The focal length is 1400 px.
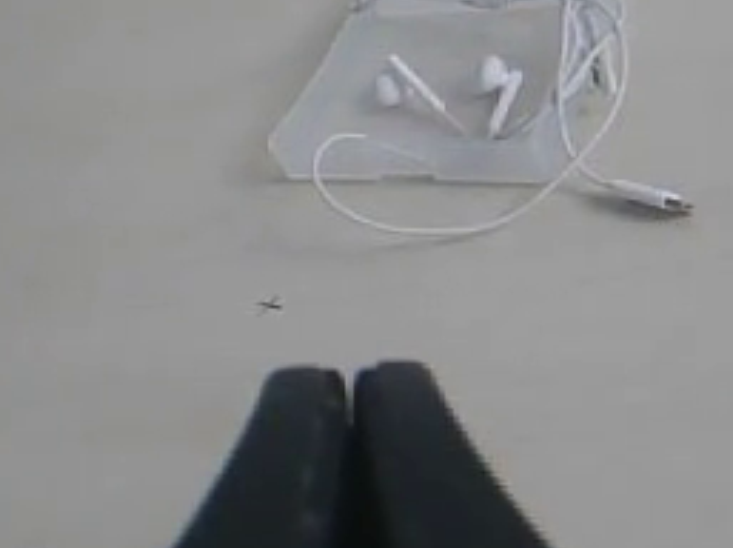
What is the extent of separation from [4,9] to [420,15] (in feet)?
0.86

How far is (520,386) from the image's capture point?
420mm

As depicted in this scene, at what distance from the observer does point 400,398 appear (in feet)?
0.36

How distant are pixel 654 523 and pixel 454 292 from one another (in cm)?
10.8

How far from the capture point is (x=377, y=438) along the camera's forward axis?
104 mm

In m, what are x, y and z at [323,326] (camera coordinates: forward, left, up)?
(0.469, 0.014, -0.017)

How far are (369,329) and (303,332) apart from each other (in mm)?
24

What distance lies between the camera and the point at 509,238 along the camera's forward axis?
0.46 meters

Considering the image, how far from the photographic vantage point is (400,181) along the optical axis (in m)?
0.50

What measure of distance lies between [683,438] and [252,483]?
0.30 metres

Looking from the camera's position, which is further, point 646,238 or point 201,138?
point 201,138

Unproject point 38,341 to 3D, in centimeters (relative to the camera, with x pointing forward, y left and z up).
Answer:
(52.3, 12.1, -2.4)

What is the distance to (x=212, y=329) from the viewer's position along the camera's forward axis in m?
0.49

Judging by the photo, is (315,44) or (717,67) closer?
(717,67)

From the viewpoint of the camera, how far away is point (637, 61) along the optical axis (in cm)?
49.2

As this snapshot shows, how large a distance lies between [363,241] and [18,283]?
0.488 ft

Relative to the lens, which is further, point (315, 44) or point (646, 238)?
point (315, 44)

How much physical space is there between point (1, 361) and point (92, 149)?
0.11 m

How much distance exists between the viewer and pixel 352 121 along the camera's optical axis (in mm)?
533

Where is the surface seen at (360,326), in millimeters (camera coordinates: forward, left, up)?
(462, 2, -17)

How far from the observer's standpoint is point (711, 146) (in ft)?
1.48
